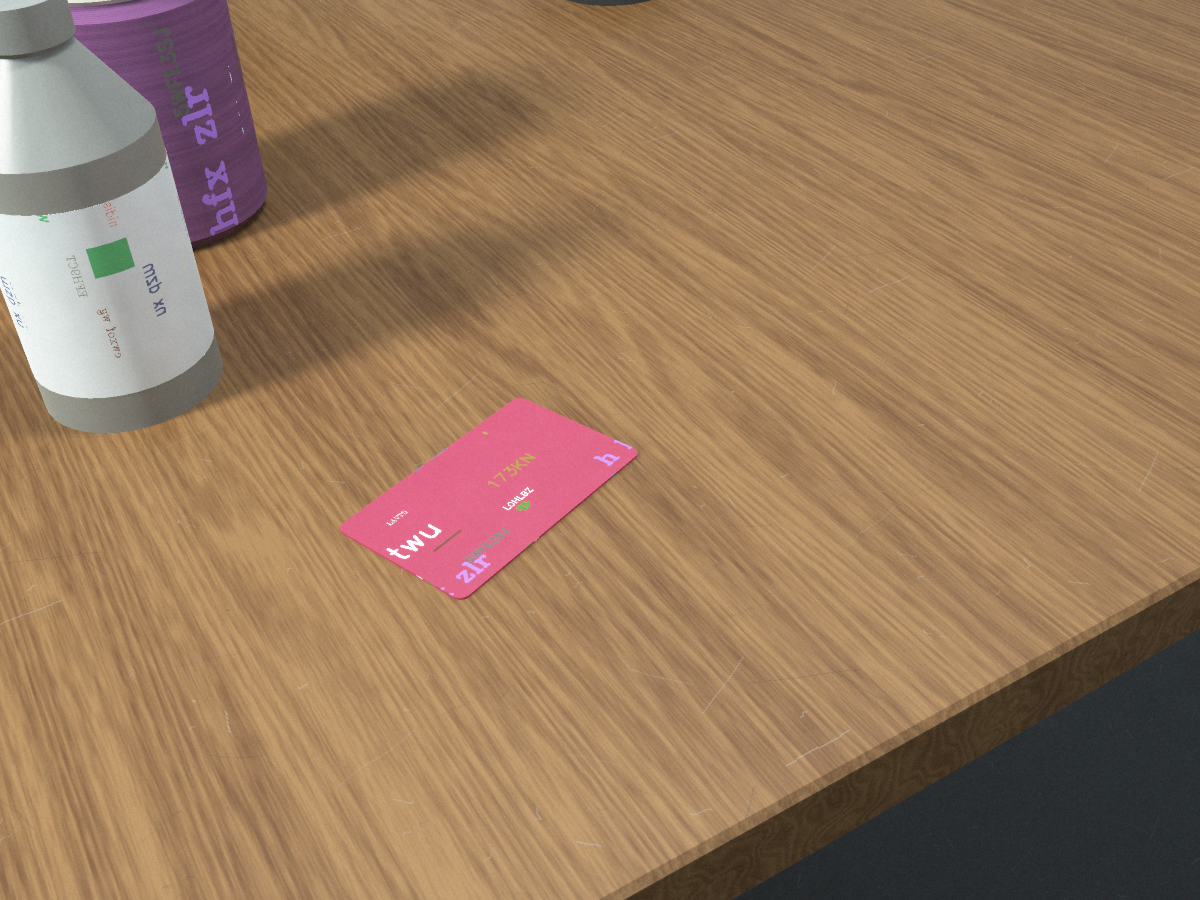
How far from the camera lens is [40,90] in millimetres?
389

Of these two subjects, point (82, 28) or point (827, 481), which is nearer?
point (827, 481)

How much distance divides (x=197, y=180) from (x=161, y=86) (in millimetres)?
41

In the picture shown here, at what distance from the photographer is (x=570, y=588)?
1.249 ft

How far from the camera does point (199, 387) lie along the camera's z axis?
46.0 cm

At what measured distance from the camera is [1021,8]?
730 millimetres

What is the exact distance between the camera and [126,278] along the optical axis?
42.0 centimetres

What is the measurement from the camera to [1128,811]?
1364 millimetres

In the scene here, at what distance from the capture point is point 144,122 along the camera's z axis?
1.348 feet

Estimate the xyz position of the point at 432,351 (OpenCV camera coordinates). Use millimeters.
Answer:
(-62, -36, 482)

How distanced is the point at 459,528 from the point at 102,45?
9.55 inches

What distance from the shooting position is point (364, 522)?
406 mm

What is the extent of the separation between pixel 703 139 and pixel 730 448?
236 millimetres

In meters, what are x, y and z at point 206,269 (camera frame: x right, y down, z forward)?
(-0.162, -0.074, 0.537)

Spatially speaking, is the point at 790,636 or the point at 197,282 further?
the point at 197,282

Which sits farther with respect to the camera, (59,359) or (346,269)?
(346,269)

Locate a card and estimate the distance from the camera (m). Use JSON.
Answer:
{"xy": [488, 496], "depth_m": 0.414}

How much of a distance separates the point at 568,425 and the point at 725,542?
0.08 metres
